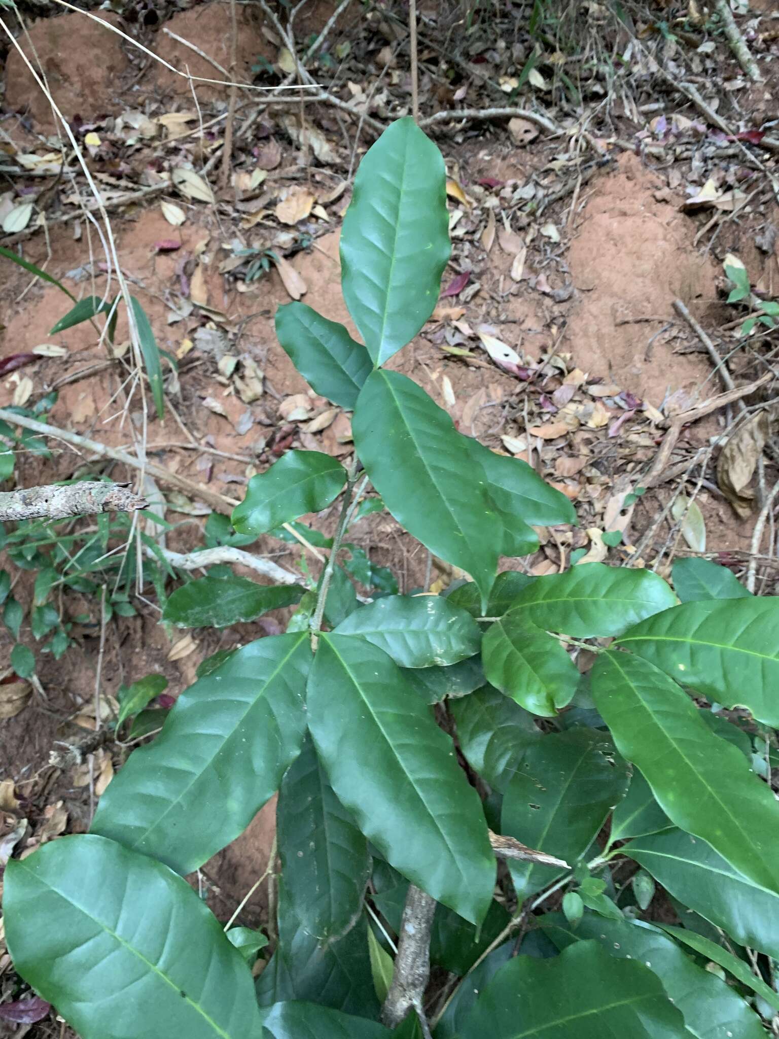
In the real scene, the glossy green leaf located at column 399, row 773 and the thin dry stick located at column 100, row 657 are separated by 0.347 m, point to point.
Measured from the camera, the dead twig located at column 688, row 419 sits behind the glossy green leaf located at column 399, row 773 by 0.349 m.
Comparing the branching twig located at column 226, row 558 with the leaf midrib located at column 395, row 751, the object at greater depth is the branching twig.
